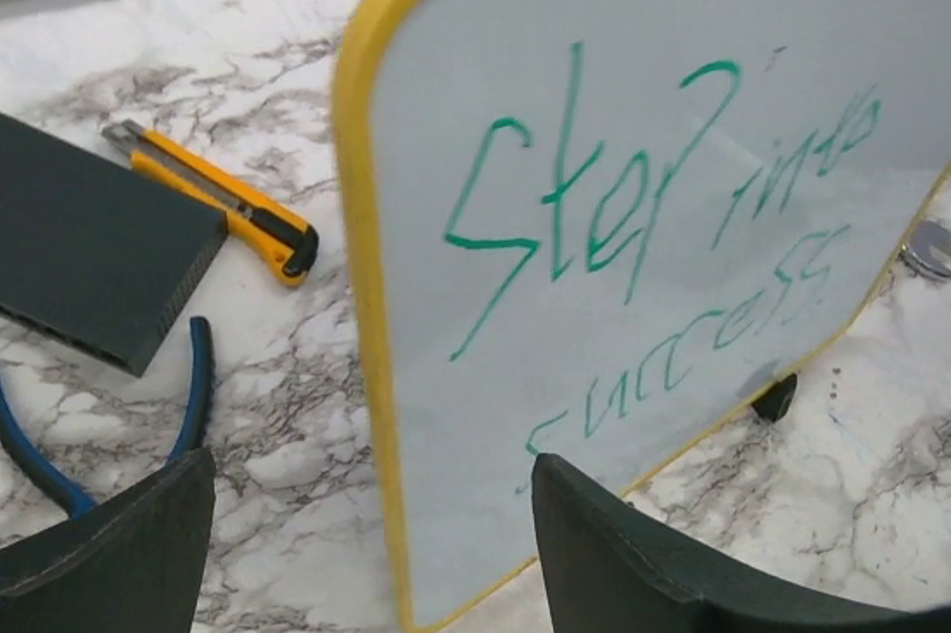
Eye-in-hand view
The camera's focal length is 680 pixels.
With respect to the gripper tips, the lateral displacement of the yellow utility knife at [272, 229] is 0.066 m to the left.
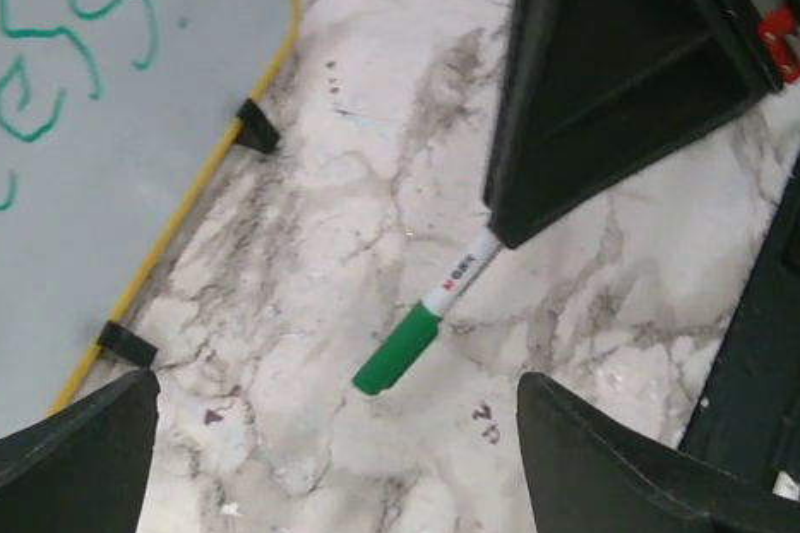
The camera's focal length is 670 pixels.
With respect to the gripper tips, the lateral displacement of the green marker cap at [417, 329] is 0.024 m to the right.
